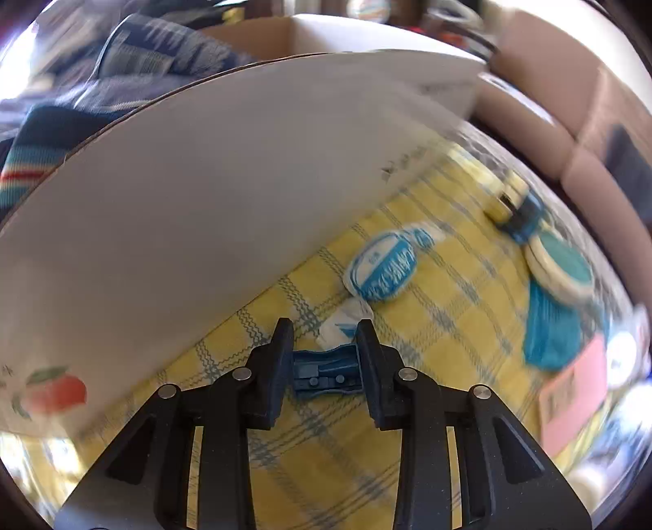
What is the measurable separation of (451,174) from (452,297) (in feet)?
0.344

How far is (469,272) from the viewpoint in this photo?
0.381 feet

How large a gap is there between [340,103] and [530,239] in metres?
0.160

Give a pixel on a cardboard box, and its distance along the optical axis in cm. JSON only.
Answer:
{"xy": [212, 195], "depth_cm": 7.0}

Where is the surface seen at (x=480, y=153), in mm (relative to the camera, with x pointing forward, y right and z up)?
(199, 158, 110)

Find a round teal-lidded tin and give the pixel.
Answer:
(564, 265)

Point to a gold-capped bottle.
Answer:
[511,200]

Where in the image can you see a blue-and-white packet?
(383,267)

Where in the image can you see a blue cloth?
[547,334]

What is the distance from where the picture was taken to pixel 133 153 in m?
0.042

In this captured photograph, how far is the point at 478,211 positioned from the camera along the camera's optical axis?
143 mm

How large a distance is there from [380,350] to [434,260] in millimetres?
57

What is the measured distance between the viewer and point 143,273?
0.068 meters

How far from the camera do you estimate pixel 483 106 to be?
0.531 m

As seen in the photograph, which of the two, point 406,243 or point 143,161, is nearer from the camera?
point 143,161

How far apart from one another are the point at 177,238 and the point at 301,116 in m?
0.056

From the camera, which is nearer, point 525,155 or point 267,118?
point 267,118

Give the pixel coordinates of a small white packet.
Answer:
(344, 323)

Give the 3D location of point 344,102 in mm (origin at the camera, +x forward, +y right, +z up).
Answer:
(78, 7, 58)

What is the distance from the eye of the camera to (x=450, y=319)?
10.2cm

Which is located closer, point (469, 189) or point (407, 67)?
point (407, 67)

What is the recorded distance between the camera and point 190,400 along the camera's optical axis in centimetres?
6.7

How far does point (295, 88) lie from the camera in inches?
2.39
